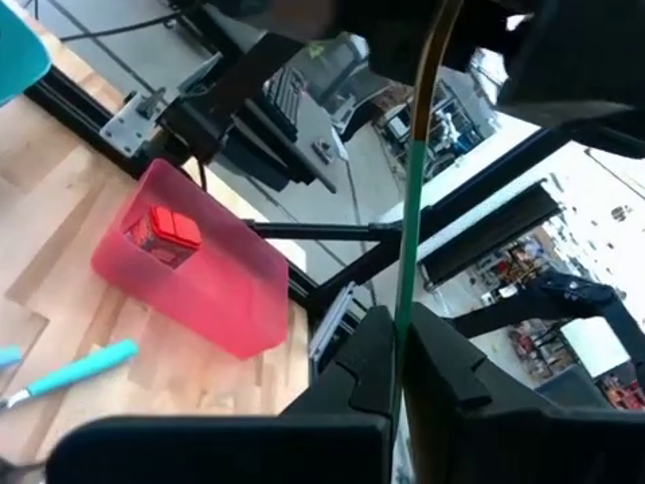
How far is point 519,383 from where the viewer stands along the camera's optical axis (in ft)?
0.21

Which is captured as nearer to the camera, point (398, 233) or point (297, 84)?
point (398, 233)

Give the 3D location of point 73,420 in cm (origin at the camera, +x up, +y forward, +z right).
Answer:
(-15.3, 38.4, -21.4)

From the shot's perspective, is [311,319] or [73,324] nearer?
[73,324]

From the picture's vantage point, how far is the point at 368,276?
780 millimetres

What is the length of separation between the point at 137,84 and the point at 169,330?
242.0 cm

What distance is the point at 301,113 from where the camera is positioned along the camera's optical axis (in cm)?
132.0

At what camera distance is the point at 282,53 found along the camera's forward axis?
53.7 cm

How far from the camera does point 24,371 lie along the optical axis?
378 millimetres

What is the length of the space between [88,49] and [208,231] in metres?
2.23

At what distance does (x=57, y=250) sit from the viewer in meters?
0.48

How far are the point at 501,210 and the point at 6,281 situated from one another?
4.98 m

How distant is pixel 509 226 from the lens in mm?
4716

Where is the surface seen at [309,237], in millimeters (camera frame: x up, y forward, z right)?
(8, 726, -20)

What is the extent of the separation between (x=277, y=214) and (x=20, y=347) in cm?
250.9

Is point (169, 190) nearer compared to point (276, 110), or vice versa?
point (169, 190)

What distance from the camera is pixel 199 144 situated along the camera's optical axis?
0.61 m
